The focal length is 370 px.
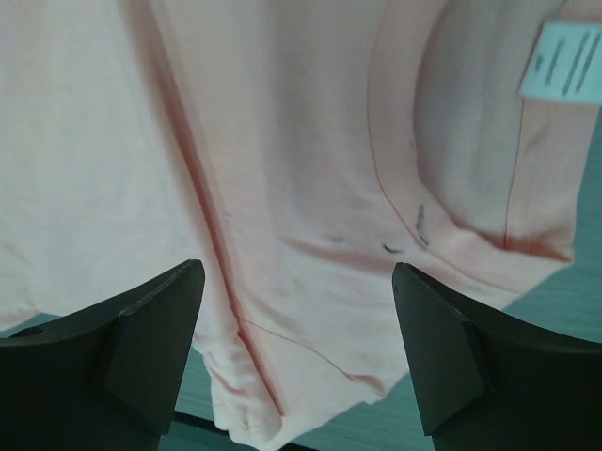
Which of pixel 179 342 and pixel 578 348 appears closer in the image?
pixel 578 348

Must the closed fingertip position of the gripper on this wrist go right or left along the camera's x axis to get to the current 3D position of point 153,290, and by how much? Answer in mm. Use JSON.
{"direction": "left", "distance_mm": 40}

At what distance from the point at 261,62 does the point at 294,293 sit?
14.0cm

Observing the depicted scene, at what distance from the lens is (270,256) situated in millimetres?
233

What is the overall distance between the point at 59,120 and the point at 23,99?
29 millimetres

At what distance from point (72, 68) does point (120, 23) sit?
48mm

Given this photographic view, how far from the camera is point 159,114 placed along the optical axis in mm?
206

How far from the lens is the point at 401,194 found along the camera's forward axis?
0.183 m

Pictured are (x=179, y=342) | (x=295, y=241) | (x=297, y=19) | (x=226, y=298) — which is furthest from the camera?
(x=226, y=298)

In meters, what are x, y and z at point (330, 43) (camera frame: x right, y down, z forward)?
(0.012, -0.079, 0.160)

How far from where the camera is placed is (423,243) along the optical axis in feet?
0.629

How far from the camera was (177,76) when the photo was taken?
0.628 feet

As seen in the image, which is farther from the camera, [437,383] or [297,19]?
[297,19]

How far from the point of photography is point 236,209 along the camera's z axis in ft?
0.732

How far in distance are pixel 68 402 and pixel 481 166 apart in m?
0.167

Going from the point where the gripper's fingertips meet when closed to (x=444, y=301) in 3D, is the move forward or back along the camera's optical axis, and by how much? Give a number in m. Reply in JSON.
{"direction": "back", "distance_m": 0.050}

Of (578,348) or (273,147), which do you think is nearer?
(578,348)

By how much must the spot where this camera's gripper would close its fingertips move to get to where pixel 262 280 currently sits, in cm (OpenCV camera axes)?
(-2.3, 1.9, 9.6)

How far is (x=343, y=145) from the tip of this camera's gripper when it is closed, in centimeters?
6.9

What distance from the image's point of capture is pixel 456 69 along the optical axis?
0.486 feet

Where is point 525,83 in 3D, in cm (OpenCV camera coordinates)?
(8.7, -5.6, 14.3)

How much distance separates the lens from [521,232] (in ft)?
0.563

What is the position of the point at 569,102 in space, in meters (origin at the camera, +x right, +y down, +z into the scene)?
(0.104, -0.048, 0.142)

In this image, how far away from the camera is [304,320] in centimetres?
25.2

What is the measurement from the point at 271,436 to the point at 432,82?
313 millimetres

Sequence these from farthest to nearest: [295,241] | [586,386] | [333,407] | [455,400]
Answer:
[333,407] > [295,241] > [455,400] > [586,386]

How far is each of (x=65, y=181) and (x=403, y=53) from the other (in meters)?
0.242
